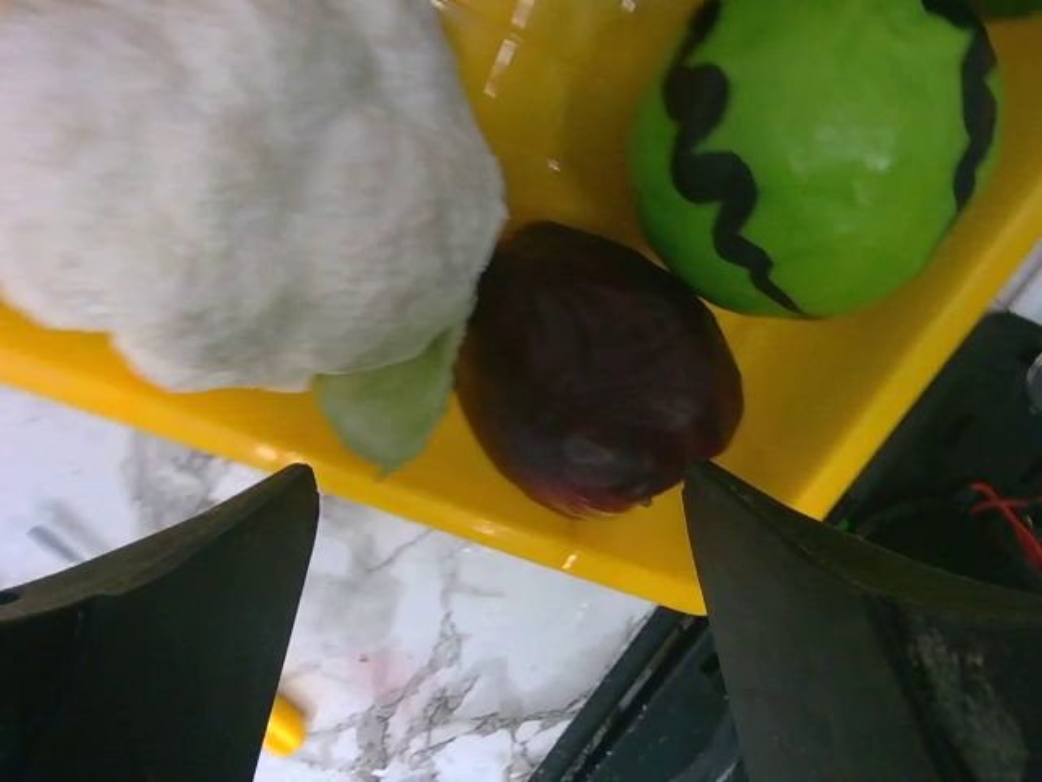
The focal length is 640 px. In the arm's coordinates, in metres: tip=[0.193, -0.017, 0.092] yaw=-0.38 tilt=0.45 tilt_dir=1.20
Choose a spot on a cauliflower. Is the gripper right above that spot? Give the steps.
Cauliflower: at (251, 188)
Where the gripper would land: (501, 443)
Offset right in the picture ~ -0.043 m
Offset up in the picture ~ 0.066 m
Picture right, in the arm's axes = (cos(yaw), sin(yaw)) = (cos(-0.38), sin(-0.38)) = (0.929, -0.371)
Picture up, in the arm's axes = (-sin(yaw), cos(yaw)) = (0.371, 0.929)
Move = offset right * picture right + offset up * picture up = -0.043 * (0.929, -0.371) + 0.066 * (0.371, 0.929) = (-0.015, 0.077) m
Goal = tip + move = (0.193, -0.017) + (-0.015, 0.077) = (0.178, 0.060) m
Length of the move = sqrt((-0.015)**2 + 0.077**2) = 0.078 m
Lined up (within 0.02 m)? 0.078 >= 0.02, so no
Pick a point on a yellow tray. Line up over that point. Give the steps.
Yellow tray: at (556, 69)
Where the gripper would land: (501, 443)
Offset right in the picture ~ 0.016 m
Offset up in the picture ~ 0.089 m
Picture right, in the arm's axes = (cos(yaw), sin(yaw)) = (cos(-0.38), sin(-0.38)) = (0.929, -0.371)
Picture up, in the arm's axes = (-sin(yaw), cos(yaw)) = (0.371, 0.929)
Move = offset right * picture right + offset up * picture up = 0.016 * (0.929, -0.371) + 0.089 * (0.371, 0.929) = (0.048, 0.077) m
Goal = tip + move = (0.193, -0.017) + (0.048, 0.077) = (0.241, 0.060) m
Length of the move = sqrt(0.048**2 + 0.077**2) = 0.091 m
Lined up already (within 0.02 m)? 0.091 >= 0.02, so no
